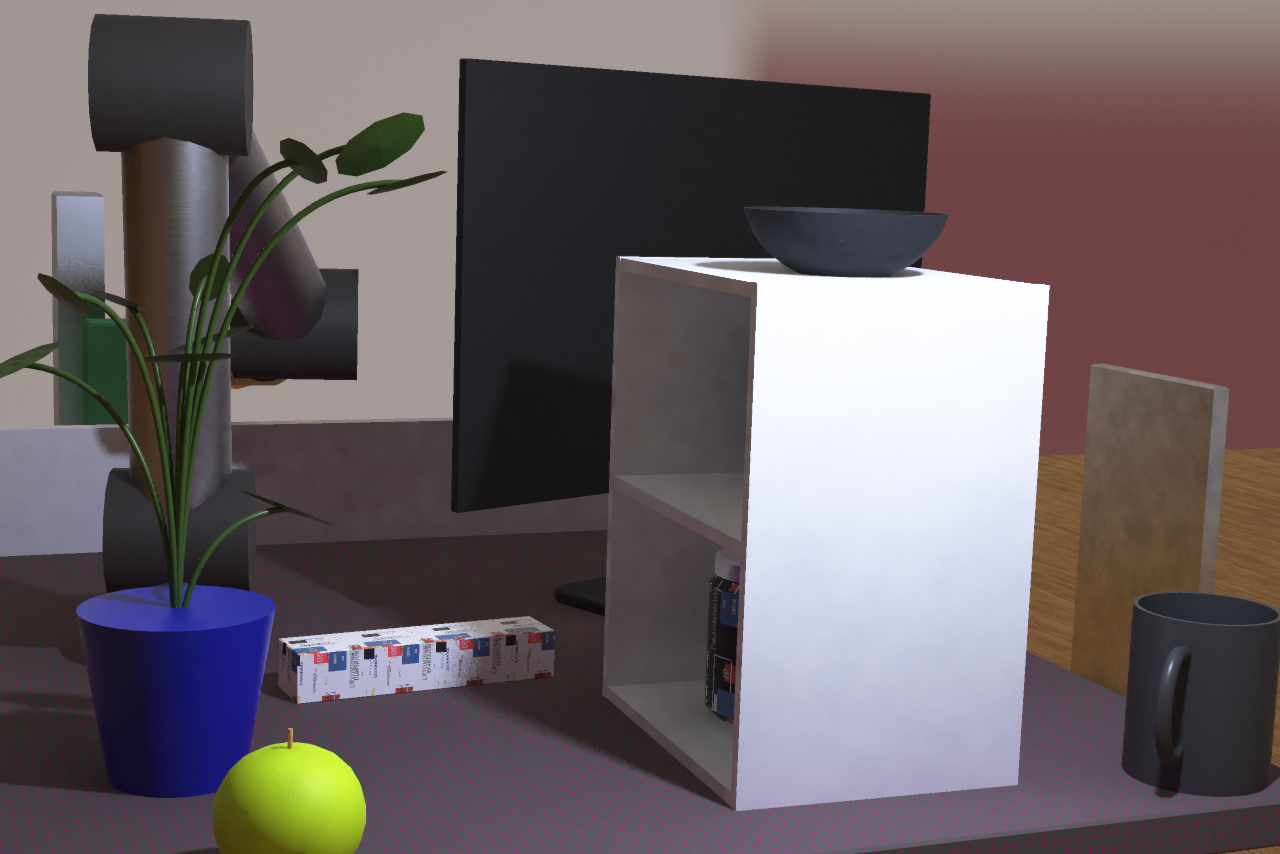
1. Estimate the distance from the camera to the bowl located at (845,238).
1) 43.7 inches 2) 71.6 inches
1)
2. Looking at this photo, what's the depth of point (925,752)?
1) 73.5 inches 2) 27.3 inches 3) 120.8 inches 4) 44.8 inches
4)
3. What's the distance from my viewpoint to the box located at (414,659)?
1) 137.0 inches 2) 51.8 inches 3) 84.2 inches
2)
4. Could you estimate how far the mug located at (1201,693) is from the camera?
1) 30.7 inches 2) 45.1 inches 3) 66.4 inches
2)
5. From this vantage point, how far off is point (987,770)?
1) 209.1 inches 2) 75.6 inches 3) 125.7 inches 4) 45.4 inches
4)
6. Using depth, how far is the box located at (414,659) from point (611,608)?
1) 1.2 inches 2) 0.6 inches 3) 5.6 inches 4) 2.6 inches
3)
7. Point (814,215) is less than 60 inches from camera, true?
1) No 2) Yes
2)
